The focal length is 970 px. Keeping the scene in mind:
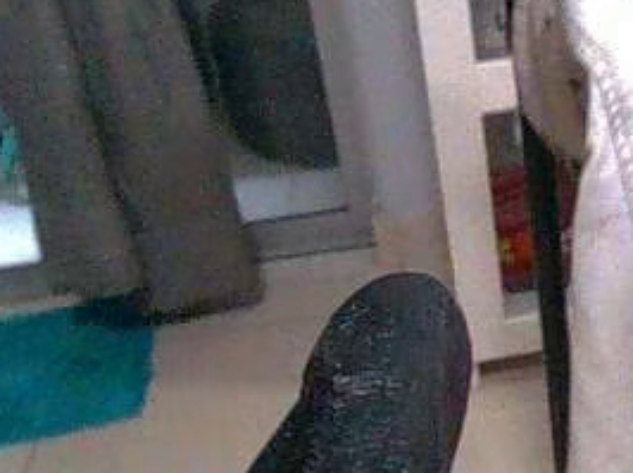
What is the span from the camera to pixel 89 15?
1.31 meters

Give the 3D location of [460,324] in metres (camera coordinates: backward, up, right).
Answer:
(-0.094, -0.009, 0.014)

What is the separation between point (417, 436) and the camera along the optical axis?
70 mm

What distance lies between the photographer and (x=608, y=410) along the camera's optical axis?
1.573 feet

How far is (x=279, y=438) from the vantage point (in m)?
0.07

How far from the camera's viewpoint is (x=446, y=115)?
113.4cm

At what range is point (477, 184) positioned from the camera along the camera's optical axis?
118.2 cm

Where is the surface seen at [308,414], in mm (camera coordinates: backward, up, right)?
(-73, -13, 0)

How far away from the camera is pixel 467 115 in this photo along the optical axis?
113.6cm

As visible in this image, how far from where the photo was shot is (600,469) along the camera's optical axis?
49.3 centimetres

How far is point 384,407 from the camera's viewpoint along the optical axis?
72 millimetres
